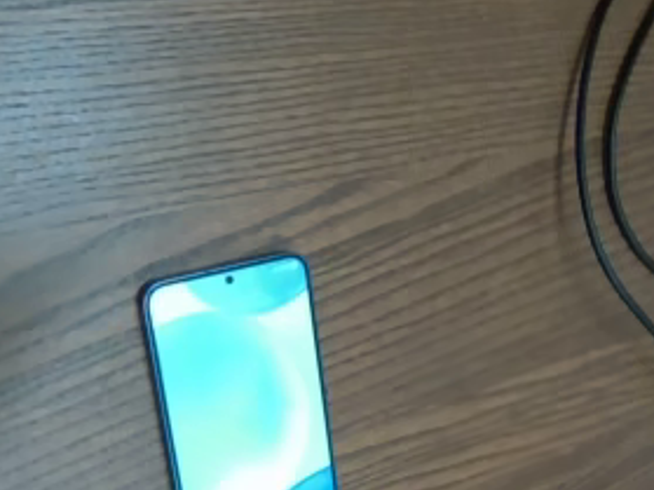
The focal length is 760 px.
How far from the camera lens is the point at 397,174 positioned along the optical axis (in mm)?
364

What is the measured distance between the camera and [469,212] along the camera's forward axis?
38.9cm

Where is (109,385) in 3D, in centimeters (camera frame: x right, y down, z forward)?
(-8.8, 5.7, 29.8)

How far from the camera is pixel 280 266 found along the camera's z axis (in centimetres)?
32.4

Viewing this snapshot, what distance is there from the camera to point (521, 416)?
1.377ft

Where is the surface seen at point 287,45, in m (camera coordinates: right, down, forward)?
(-0.018, -0.084, 0.330)

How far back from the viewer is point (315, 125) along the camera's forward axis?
340 millimetres

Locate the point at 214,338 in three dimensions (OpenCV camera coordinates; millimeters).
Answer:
(-47, 39, 311)

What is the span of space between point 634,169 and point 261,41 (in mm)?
241

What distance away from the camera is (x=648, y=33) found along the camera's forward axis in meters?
0.439

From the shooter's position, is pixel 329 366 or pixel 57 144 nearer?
pixel 57 144

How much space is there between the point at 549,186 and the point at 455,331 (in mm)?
94

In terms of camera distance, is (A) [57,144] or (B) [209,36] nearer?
(A) [57,144]

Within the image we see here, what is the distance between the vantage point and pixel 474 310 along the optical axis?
396mm

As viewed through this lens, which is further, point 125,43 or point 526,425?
point 526,425

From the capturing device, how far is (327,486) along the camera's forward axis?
345mm

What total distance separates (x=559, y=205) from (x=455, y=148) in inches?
3.04

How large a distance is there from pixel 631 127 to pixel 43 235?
0.327 metres

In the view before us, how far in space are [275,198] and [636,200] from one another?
23.2cm

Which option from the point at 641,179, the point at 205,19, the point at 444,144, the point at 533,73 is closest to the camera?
the point at 205,19

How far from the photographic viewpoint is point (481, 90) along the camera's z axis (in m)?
0.387

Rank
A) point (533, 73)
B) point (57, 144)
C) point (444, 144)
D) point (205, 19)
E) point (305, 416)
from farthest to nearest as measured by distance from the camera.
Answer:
1. point (533, 73)
2. point (444, 144)
3. point (305, 416)
4. point (205, 19)
5. point (57, 144)

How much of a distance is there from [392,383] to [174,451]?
0.116 m
